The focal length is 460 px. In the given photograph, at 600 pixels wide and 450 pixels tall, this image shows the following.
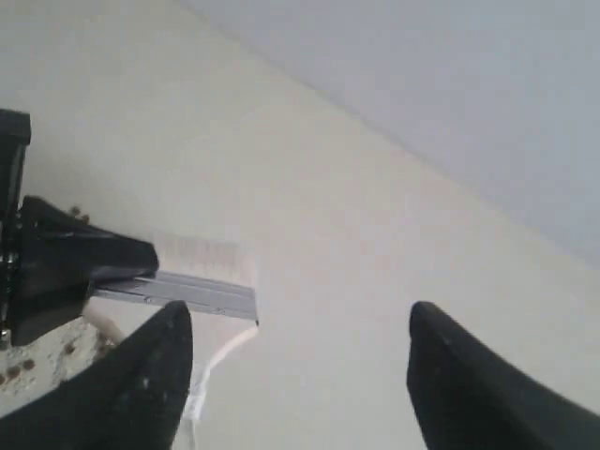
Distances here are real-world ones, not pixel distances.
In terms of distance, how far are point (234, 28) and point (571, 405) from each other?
1.997 feet

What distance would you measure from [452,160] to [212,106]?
29.0 cm

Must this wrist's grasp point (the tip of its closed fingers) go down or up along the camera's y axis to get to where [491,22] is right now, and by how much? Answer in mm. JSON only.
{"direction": "up", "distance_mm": 199}

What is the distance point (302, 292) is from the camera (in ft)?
1.448

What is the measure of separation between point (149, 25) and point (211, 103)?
5.91 inches

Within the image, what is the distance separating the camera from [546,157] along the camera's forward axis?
0.476m

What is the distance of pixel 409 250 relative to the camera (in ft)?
1.593

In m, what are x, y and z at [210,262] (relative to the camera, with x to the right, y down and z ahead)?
(-0.084, 0.054, 0.444)

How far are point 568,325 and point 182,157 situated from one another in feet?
1.440

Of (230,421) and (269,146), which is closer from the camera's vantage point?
(230,421)

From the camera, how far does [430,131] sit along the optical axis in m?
0.536

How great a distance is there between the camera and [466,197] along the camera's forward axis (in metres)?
0.540

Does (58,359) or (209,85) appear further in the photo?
(209,85)

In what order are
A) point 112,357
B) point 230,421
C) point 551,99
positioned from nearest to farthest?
point 112,357 → point 230,421 → point 551,99

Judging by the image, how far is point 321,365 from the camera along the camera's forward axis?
40.9 centimetres

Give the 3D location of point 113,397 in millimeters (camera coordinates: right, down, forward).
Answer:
(-29, 30, 74)

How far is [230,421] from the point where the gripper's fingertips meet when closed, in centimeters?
29.6

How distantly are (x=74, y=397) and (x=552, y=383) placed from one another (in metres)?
0.477

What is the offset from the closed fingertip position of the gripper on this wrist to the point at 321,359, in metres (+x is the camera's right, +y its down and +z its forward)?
(0.019, 0.102, 0.291)

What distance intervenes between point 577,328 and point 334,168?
0.301 m

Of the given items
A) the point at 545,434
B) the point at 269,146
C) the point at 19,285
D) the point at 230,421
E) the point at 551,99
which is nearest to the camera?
the point at 545,434

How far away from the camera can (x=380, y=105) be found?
1.809 ft

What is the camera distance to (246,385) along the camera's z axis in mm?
391

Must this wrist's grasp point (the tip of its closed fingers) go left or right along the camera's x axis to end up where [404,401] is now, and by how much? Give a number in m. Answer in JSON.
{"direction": "right", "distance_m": 0.091}

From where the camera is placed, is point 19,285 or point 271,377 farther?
point 271,377

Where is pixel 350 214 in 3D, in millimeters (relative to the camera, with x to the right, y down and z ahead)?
(57, 8, 498)

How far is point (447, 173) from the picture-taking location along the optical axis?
557 millimetres
